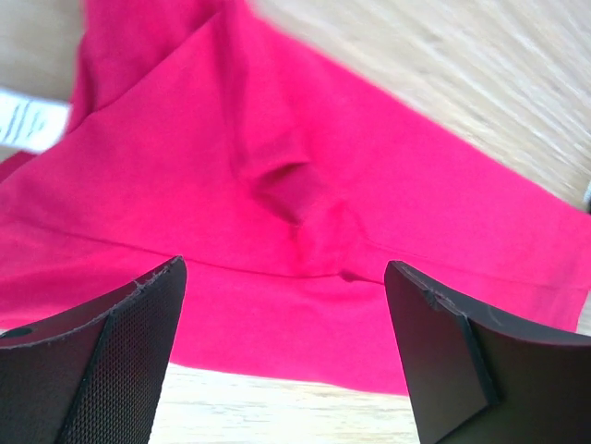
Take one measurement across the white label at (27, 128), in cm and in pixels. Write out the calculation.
True size ≈ 2.6 cm
Opposite edges: (23, 150), (35, 98)
Size in the image = sqrt((35 - 23)^2 + (150 - 98)^2) = 53 px
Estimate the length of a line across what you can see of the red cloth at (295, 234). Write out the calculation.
True size ≈ 23.7 cm
Opposite edges: (266, 376), (331, 61)
Size in the image = sqrt((331 - 266)^2 + (376 - 61)^2) = 322 px
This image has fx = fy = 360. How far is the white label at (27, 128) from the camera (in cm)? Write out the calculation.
Distance = focal length * true size / size in the image = 360 * 2.6 / 53 = 17.7 cm
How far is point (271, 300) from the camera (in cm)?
26.6
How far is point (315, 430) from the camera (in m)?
0.32
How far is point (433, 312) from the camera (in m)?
0.10
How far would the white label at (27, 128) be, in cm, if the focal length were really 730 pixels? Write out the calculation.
Distance = focal length * true size / size in the image = 730 * 2.6 / 53 = 35.8 cm
